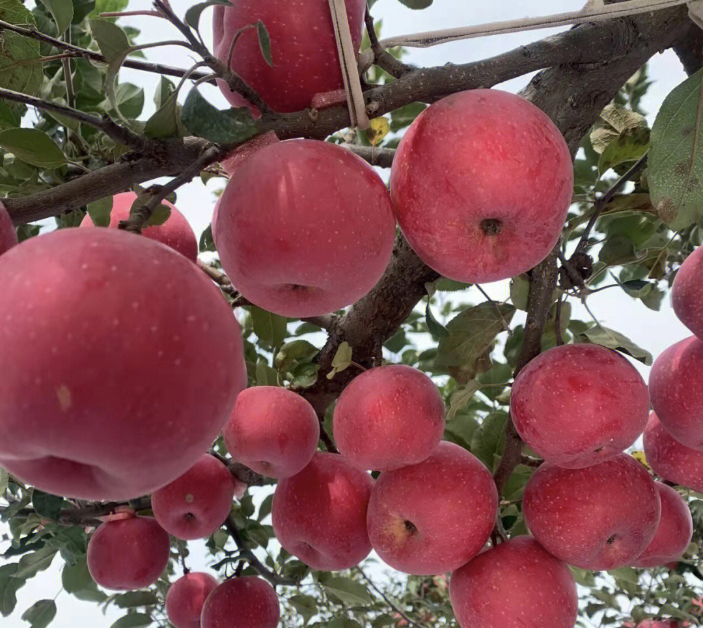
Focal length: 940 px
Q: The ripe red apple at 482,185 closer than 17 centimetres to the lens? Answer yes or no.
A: No
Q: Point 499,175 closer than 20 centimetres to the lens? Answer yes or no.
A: No
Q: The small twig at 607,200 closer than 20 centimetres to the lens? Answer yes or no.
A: No
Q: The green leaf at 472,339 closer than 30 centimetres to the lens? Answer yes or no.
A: No
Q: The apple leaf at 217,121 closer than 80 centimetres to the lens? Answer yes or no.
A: Yes
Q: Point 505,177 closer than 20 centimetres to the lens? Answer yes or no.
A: No
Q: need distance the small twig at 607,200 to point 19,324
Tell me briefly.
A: Looks like 34.6 centimetres.
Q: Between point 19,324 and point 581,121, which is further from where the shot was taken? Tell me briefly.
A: The more distant is point 581,121.
